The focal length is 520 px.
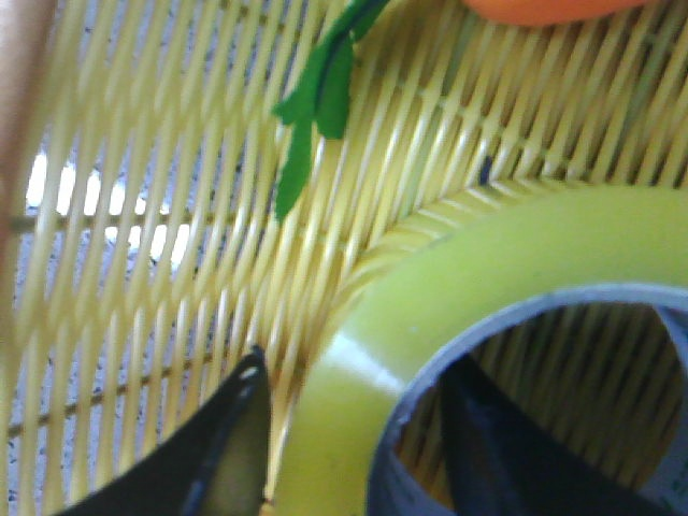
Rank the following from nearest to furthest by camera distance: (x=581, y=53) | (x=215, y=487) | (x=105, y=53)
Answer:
(x=215, y=487) < (x=105, y=53) < (x=581, y=53)

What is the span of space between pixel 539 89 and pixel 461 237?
6.5 cm

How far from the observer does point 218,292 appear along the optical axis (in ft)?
0.437

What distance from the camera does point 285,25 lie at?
0.121 m

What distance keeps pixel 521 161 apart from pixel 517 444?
7.5 centimetres

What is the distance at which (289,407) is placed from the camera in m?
0.140

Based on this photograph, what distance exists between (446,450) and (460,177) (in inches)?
2.52

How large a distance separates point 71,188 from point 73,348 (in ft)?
0.122

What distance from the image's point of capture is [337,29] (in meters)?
0.115

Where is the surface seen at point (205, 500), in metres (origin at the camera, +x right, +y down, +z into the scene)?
(-0.018, 0.033, 0.069)

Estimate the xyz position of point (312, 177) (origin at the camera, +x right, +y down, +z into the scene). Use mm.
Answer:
(-9, -17, 133)

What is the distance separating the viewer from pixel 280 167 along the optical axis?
0.133 meters

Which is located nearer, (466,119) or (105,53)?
(105,53)

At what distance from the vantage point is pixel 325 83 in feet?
0.402

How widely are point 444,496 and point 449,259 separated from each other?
89 millimetres

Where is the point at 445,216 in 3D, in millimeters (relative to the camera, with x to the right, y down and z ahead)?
(21, -7, 116)

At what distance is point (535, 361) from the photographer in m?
0.136

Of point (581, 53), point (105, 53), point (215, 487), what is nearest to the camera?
point (215, 487)

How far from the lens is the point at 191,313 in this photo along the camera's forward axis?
0.131m

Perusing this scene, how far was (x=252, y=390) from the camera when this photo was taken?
3.76 inches

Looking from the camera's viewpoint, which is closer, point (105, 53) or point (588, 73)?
point (105, 53)

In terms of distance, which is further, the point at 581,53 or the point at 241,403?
the point at 581,53

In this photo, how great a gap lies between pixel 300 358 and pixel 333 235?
0.034 meters
